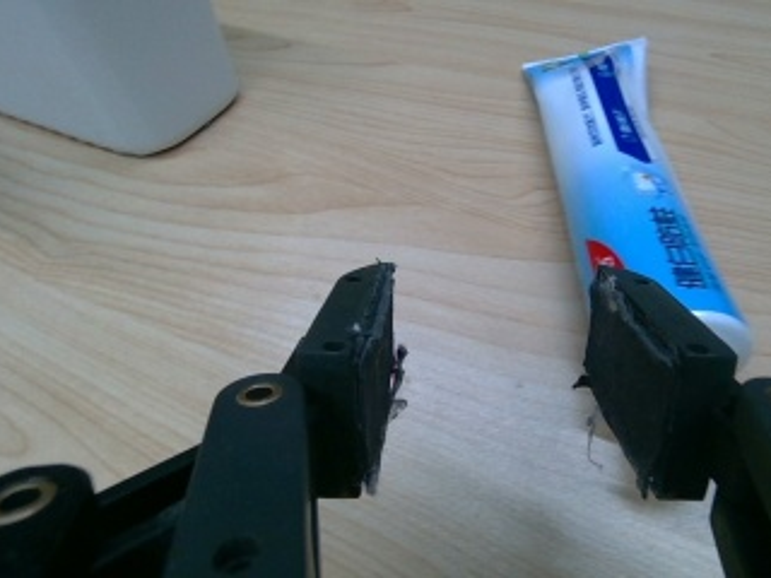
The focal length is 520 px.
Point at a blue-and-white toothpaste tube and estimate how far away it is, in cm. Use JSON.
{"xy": [630, 217], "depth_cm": 14.9}
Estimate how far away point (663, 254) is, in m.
0.136
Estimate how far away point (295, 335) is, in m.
0.169
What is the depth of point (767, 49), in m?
0.270
